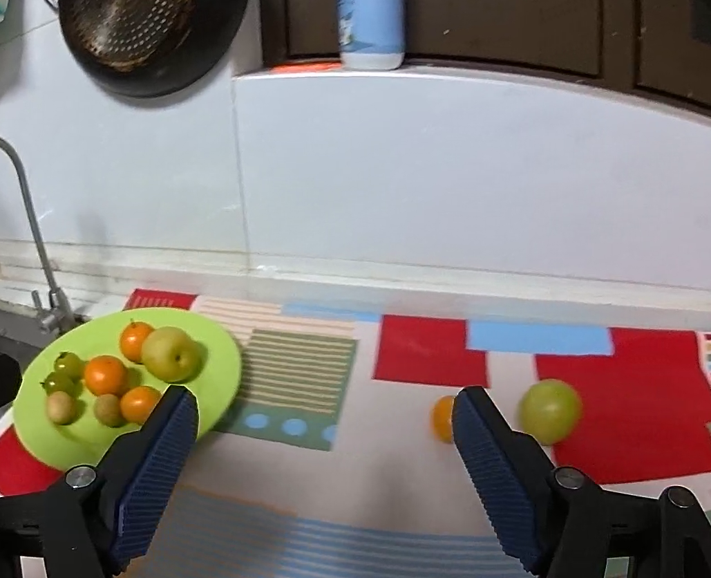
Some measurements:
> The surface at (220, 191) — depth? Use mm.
415 mm
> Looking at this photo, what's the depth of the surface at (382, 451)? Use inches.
11.8 in
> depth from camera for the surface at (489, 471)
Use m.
0.089 m
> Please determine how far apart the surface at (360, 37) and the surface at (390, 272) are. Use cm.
23.0 cm
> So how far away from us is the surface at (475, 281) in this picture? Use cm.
41.9 cm
